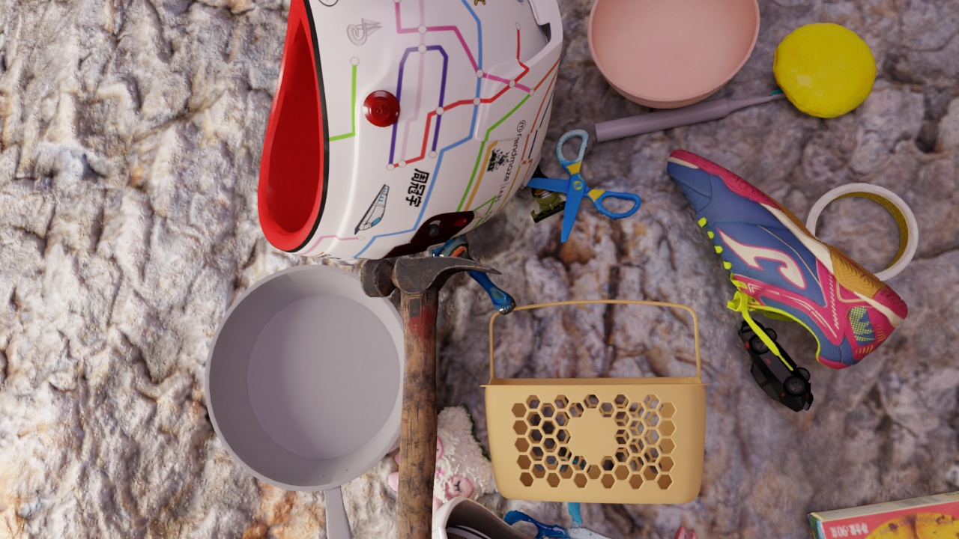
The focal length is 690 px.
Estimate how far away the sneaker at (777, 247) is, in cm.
60.3
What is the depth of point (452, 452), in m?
0.636
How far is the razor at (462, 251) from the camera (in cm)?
66.0
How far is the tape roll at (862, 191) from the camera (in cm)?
62.7
